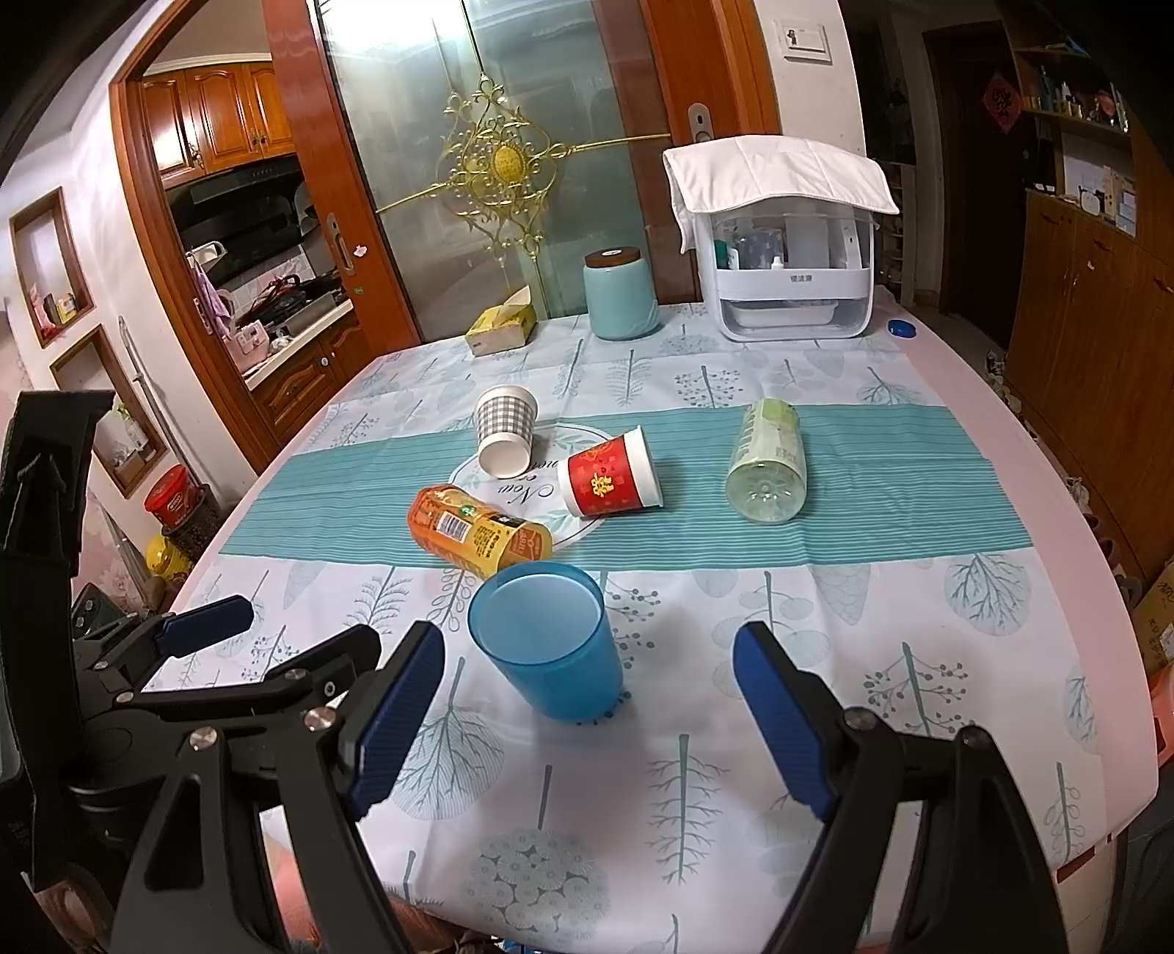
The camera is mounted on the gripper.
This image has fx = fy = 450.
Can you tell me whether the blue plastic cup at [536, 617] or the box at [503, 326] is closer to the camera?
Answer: The nearer one is the blue plastic cup.
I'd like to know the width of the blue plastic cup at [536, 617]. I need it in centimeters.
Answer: Around 6.3 cm across.
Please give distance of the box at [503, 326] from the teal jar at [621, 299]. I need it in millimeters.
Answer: It's about 212 mm.
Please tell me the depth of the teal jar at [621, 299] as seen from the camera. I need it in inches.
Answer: Depth: 24.6 in.
